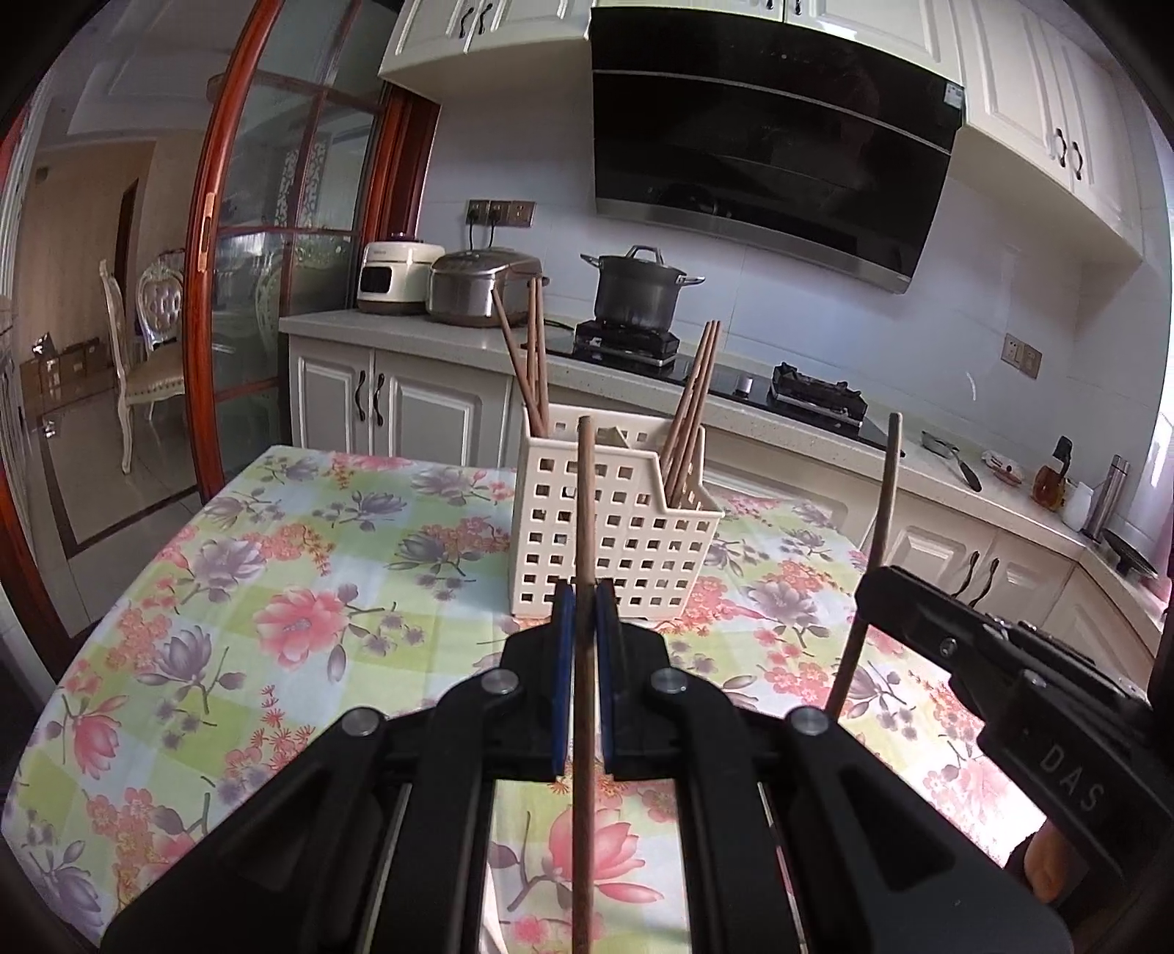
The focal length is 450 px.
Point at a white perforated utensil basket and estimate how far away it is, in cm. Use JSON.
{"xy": [650, 544], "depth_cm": 32.2}
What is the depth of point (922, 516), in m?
0.67
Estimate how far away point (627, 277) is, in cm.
91.5
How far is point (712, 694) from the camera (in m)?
0.07
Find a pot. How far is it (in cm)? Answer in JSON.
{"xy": [637, 293], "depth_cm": 92.4}
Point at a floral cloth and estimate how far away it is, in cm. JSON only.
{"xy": [332, 584], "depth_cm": 31.9}
